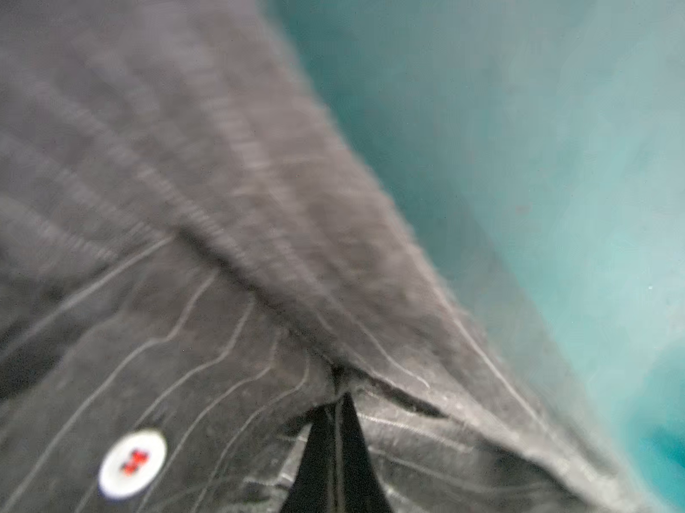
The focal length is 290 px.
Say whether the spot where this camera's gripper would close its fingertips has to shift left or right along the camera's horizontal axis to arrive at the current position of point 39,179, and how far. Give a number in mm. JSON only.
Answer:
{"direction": "left", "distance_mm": 43}

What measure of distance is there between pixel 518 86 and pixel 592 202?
0.154ft

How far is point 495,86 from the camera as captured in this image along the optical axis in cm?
7.0

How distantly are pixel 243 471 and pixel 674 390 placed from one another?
22.1 cm

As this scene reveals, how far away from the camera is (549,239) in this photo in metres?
0.094

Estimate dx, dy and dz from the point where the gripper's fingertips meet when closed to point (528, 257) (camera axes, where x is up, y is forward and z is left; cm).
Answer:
(4.9, 0.0, -6.4)

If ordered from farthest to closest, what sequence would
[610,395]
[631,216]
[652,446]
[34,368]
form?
[652,446] → [610,395] → [631,216] → [34,368]

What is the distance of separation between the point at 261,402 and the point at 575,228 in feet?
0.363

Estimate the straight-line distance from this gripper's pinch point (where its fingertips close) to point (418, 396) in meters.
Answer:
0.033

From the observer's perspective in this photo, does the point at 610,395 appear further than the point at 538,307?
Yes

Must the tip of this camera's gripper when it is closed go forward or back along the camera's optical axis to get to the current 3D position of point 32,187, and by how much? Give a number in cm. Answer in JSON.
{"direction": "back", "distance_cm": 5.2}

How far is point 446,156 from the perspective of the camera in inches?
2.90

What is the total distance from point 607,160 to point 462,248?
0.049m

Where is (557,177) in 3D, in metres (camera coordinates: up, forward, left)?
(0.022, 0.085, -0.062)

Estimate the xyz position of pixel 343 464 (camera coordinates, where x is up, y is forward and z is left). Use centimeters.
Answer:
(-4.5, 6.8, 0.0)

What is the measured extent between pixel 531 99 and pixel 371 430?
0.109m

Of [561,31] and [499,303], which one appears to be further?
[499,303]

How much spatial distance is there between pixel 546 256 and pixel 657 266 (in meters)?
0.057

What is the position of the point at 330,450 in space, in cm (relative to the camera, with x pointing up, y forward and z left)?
(-4.5, 7.1, 0.3)

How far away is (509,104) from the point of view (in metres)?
0.072

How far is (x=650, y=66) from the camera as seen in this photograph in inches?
3.10

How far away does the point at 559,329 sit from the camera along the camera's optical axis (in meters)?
0.114

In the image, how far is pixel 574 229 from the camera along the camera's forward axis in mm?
95

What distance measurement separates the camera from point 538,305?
0.345ft

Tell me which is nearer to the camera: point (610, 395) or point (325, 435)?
point (325, 435)

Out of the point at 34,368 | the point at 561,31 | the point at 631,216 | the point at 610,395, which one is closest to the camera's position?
the point at 34,368

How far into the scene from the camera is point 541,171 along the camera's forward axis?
3.26 inches
